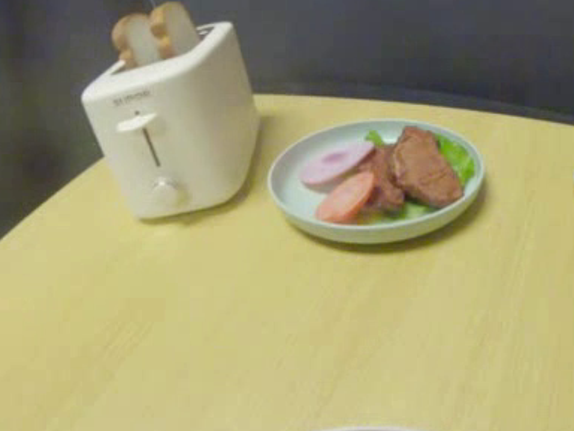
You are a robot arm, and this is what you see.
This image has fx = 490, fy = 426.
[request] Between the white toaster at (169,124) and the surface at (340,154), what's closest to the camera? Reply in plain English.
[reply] The white toaster at (169,124) is in front.
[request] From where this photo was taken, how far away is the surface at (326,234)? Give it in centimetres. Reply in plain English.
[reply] It's about 40.4 cm away.
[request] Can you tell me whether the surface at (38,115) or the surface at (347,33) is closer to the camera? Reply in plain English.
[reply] The surface at (347,33), I think.
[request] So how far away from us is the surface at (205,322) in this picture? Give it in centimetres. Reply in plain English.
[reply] It's about 37.3 cm away.
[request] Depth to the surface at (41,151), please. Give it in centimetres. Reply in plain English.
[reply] About 93.7 cm.
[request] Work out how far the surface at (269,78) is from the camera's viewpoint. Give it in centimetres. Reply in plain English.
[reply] The surface at (269,78) sits about 83.5 cm away.
